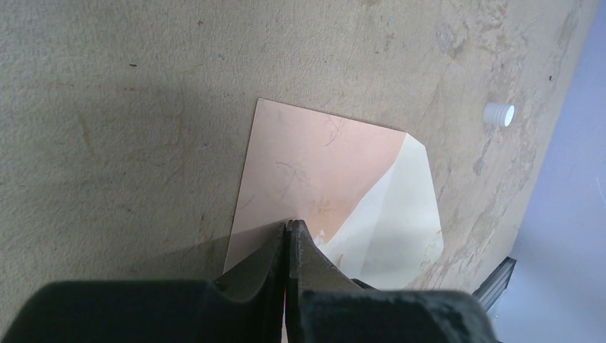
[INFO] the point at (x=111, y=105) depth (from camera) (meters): 0.088
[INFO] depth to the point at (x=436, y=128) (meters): 0.233
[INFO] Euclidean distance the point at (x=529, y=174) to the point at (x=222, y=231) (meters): 0.575
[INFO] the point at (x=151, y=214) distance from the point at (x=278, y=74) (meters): 0.071
